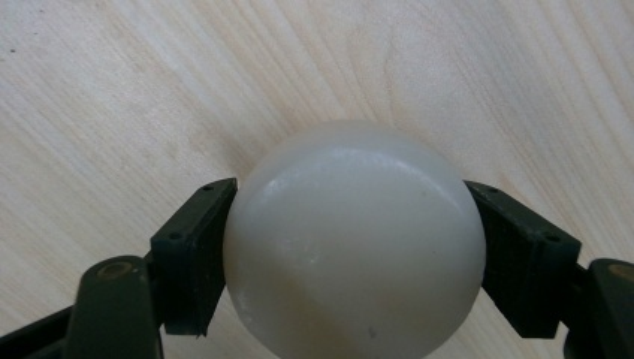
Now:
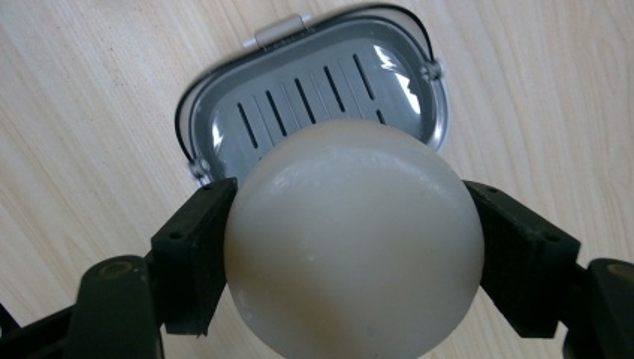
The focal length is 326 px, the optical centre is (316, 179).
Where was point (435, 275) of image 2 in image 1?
moved
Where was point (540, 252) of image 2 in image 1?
on the gripper
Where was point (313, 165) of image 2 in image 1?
moved
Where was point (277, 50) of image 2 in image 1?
out of view
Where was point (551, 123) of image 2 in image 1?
out of view
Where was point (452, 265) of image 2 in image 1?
moved
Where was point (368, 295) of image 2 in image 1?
moved
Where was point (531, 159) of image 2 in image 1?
out of view
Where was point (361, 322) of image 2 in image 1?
moved
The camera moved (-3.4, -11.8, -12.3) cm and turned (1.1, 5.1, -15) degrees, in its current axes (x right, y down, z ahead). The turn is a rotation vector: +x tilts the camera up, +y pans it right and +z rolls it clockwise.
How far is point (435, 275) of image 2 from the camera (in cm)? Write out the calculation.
Match in image 1: it moved, so can't triangulate
Depth ≈ 7.7 cm
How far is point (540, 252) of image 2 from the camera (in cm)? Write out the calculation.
Match in image 1: it moves with the camera, so can't triangulate
Depth ≈ 6.6 cm
